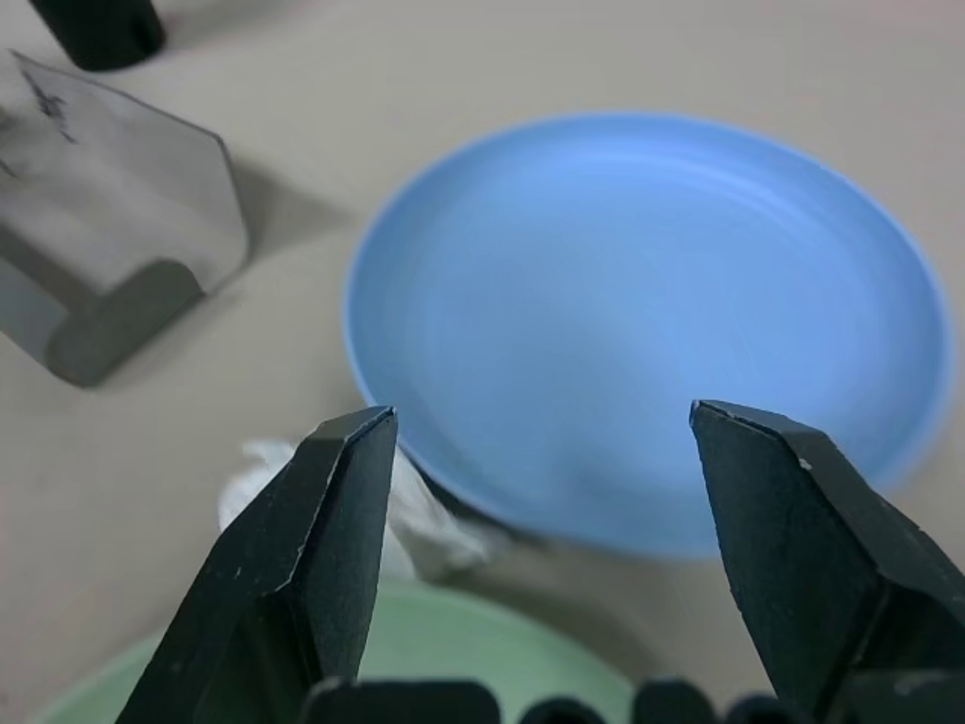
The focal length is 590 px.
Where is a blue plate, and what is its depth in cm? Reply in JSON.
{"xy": [650, 317], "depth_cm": 21.9}
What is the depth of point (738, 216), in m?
0.244
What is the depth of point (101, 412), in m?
0.205
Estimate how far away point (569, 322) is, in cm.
21.5
